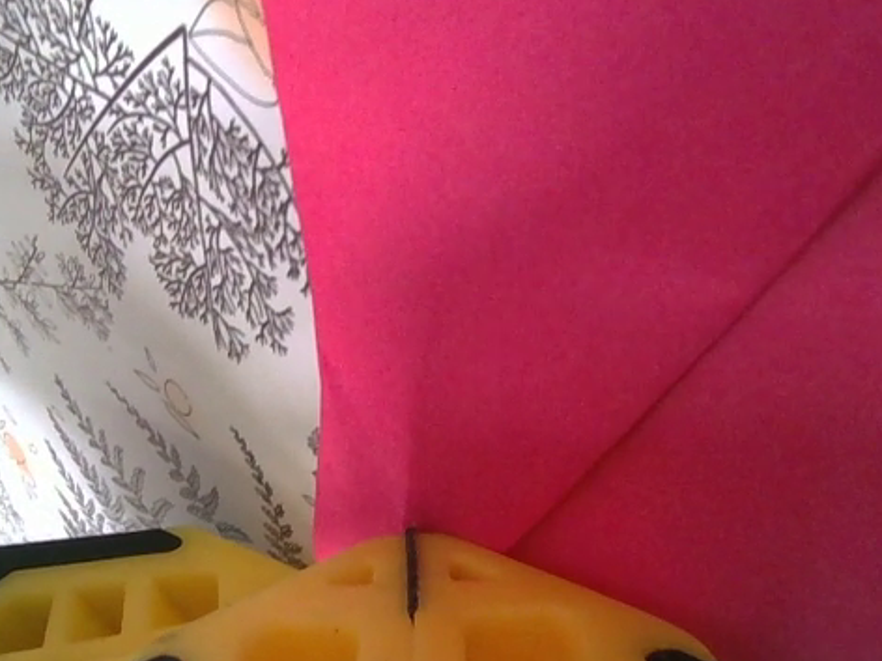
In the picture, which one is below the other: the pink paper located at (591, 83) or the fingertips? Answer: the fingertips
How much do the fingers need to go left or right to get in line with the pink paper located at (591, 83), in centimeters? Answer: 1.4 cm to the right
